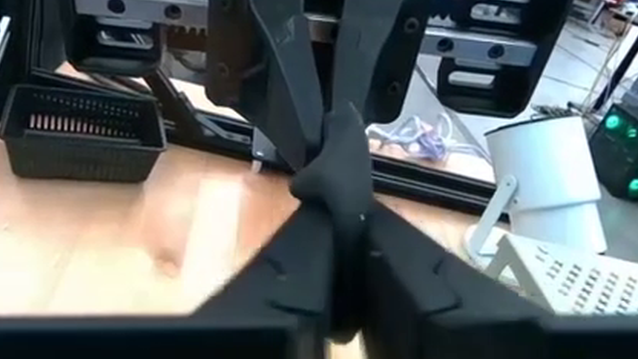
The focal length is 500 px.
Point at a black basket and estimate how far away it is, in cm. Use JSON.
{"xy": [111, 121], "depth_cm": 59.4}
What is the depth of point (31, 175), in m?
0.49
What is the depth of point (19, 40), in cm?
56.3
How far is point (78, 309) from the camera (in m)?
0.38
